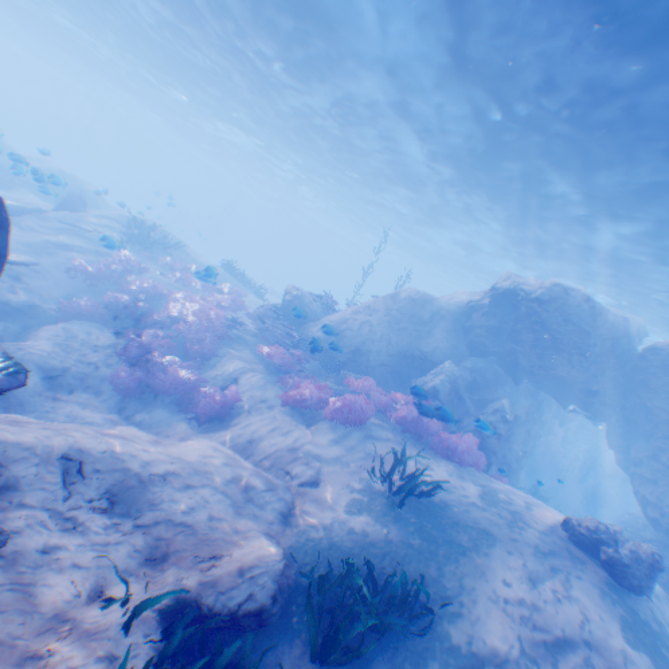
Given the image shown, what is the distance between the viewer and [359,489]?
9.00 meters

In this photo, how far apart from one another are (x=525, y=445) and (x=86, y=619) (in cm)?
1542

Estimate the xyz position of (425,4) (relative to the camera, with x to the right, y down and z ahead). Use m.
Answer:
(2.55, -9.10, 12.08)

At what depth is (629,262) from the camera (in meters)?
20.7

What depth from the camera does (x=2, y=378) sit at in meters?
5.15

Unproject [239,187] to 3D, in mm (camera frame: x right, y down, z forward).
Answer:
(-17316, -27217, 82191)

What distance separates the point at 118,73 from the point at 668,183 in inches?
1830

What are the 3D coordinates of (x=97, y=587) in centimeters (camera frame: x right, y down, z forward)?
(-281, 303, 521)

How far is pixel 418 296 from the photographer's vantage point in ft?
57.8

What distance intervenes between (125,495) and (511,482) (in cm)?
1508

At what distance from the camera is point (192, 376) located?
42.8 feet

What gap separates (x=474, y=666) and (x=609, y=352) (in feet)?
41.7

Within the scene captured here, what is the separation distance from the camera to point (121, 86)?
4814 centimetres

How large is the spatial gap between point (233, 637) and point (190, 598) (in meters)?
0.75

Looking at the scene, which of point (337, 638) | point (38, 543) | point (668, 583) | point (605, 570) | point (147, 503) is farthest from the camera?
point (668, 583)

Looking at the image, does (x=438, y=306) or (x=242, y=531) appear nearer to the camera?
(x=242, y=531)

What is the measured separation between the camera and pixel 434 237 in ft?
123

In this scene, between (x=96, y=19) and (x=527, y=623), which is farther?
(x=96, y=19)

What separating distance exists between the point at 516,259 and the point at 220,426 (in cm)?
2652

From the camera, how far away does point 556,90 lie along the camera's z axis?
1233cm

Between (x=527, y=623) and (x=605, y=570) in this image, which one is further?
(x=605, y=570)

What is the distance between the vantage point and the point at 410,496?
895 cm

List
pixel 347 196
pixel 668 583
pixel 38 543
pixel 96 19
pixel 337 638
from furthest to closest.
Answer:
pixel 347 196, pixel 96 19, pixel 668 583, pixel 38 543, pixel 337 638
